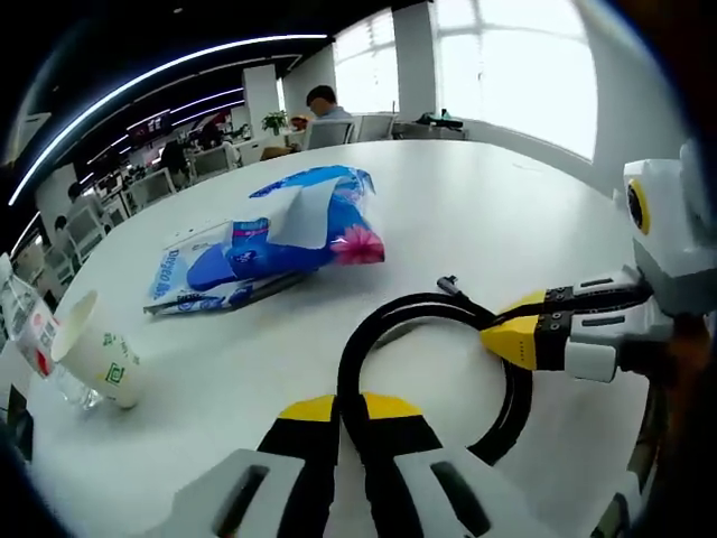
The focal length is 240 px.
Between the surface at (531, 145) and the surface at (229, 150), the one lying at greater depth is the surface at (229, 150).
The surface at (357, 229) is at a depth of 0.18 m.
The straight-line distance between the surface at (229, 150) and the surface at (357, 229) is 3.05 m.
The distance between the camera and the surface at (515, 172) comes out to 0.64 m.
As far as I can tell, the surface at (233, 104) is 3.61 m from the camera.
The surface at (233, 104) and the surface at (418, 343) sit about 5.99 m from each other.
